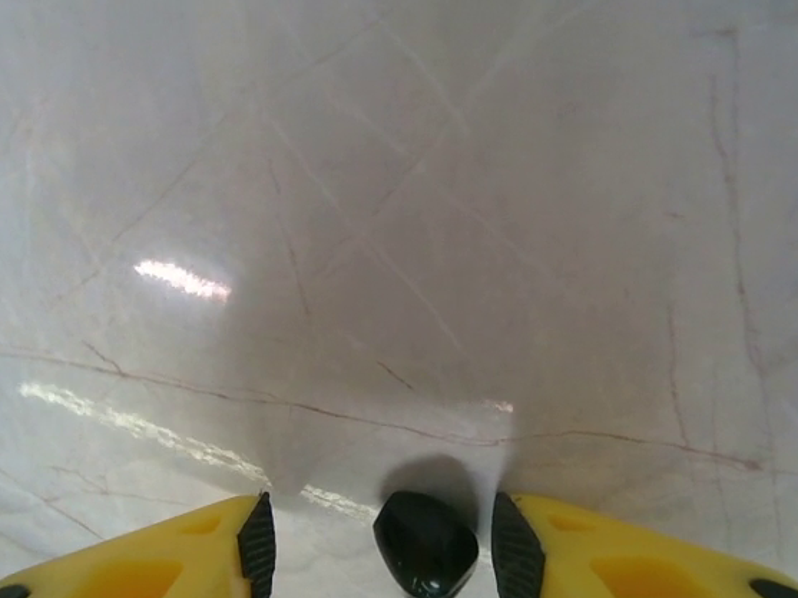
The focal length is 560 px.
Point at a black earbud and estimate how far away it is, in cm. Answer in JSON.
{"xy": [430, 549], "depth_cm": 8.6}
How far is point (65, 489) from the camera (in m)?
0.106
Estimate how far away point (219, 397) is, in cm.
8.9
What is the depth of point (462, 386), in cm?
8.1
